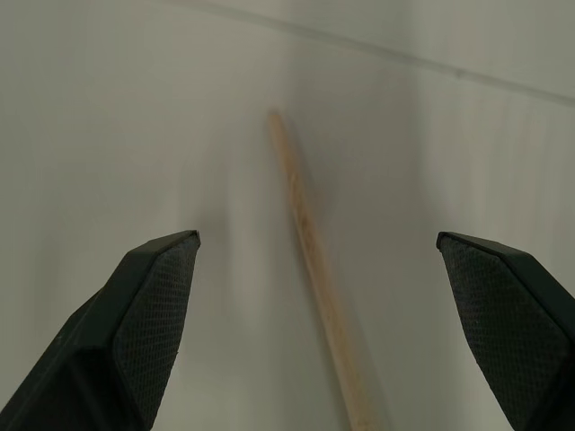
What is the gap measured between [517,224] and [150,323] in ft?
0.468

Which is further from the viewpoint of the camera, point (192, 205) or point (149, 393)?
point (192, 205)

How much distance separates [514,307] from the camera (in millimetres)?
69

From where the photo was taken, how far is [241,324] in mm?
113

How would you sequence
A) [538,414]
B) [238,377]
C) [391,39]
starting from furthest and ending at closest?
[391,39] → [238,377] → [538,414]

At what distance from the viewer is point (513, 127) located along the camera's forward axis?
15.4 cm

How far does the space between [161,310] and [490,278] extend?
0.071 meters

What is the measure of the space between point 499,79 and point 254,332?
151 millimetres

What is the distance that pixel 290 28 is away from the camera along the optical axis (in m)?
0.141

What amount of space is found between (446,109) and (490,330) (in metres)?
0.104

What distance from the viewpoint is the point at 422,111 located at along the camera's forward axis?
0.146m

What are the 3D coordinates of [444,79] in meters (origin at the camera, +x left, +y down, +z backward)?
(-0.067, -0.060, -0.152)

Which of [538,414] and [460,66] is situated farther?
[460,66]

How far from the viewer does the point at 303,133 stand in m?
0.132

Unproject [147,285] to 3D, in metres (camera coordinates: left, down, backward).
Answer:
(0.027, 0.013, -0.068)

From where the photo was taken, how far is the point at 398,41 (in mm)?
150

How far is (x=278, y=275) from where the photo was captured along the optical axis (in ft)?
0.387

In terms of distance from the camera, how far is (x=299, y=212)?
125 mm

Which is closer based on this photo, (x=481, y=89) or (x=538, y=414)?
(x=538, y=414)

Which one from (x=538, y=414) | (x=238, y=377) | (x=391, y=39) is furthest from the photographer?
(x=391, y=39)

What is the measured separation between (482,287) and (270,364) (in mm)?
67

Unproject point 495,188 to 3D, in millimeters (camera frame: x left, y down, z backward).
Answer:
(-86, -13, -146)
